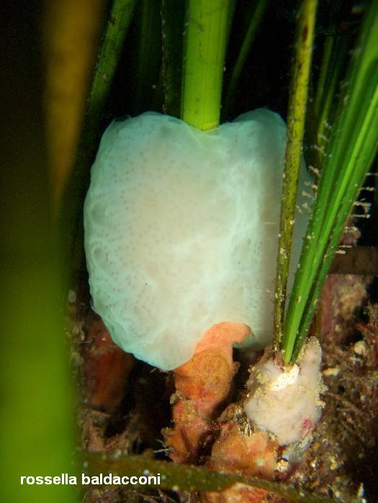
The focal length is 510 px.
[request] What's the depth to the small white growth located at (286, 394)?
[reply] 11.6 centimetres
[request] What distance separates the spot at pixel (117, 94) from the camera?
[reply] 15.2 centimetres
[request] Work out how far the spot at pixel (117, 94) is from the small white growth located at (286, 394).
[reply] 9.8 centimetres
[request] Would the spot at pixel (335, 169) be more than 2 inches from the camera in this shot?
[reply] yes
